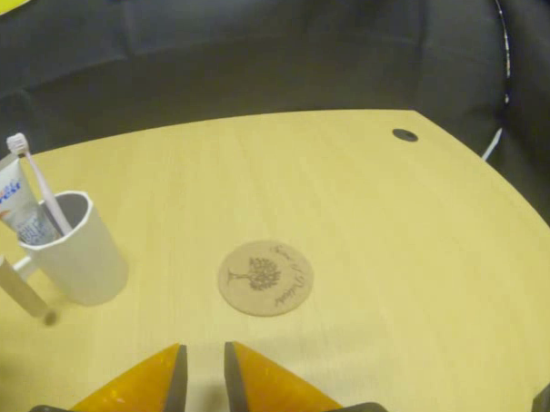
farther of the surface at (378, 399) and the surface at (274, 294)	the surface at (274, 294)
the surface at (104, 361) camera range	185mm
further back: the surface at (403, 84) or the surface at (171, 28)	the surface at (403, 84)
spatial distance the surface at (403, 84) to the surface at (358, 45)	150mm
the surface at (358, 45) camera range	531mm
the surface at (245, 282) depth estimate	269mm
